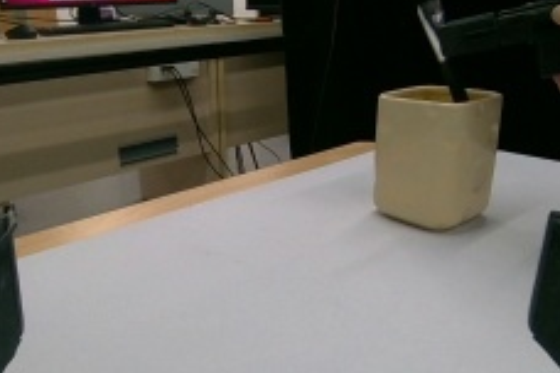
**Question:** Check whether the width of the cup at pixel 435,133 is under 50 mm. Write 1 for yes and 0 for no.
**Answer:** 0

